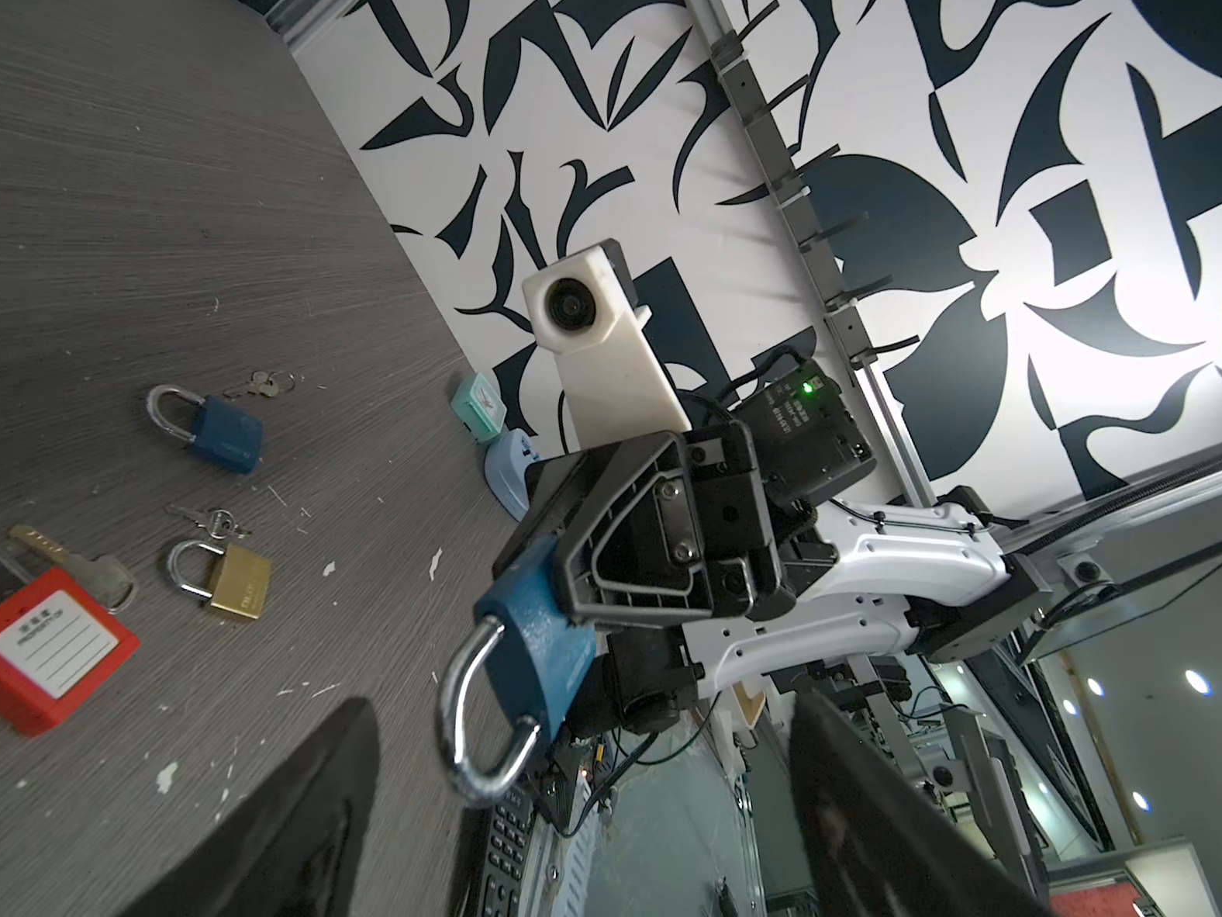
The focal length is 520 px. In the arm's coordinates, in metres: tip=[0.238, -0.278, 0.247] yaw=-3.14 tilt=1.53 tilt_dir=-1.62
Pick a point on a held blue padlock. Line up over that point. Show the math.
Held blue padlock: at (533, 638)
Spot straight below the gripper: below the picture
Offset right in the picture ≈ 0.005 m
Offset up in the picture ≈ 0.029 m
Picture right, in the arm's axes = (cos(yaw), sin(yaw)) = (cos(-3.14), sin(-3.14)) = (-1.000, -0.002)
Picture up, in the arm's axes = (-sin(yaw), cos(yaw)) = (0.002, -1.000)
Move = offset right × picture right + offset up × picture up = 0.005 × (-1.000, -0.002) + 0.029 × (0.002, -1.000) = (-0.005, -0.029) m
New position = tip + move = (0.238, -0.278) + (-0.005, -0.029) = (0.233, -0.307) m
Length of the move = √((-0.005)² + (-0.029)²) = 0.029 m
Lined up to begin with (within 0.02 m)? 0.029 ≥ 0.02, so no
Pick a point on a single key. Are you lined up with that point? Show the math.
Single key: at (73, 558)
Spot straight below the gripper: below the picture
Offset right in the picture ≈ -0.063 m
Offset up in the picture ≈ 0.123 m
Picture right, in the arm's axes = (cos(yaw), sin(yaw)) = (cos(-3.14), sin(-3.14)) = (-1.000, -0.002)
Picture up, in the arm's axes = (-sin(yaw), cos(yaw)) = (0.002, -1.000)
Move = offset right × picture right + offset up × picture up = -0.063 × (-1.000, -0.002) + 0.123 × (0.002, -1.000) = (0.063, -0.123) m
New position = tip + move = (0.238, -0.278) + (0.063, -0.123) = (0.301, -0.401) m
Length of the move = √(0.063² + (-0.123)²) = 0.138 m
Lined up (within 0.02 m)? 0.138 ≥ 0.02, so no
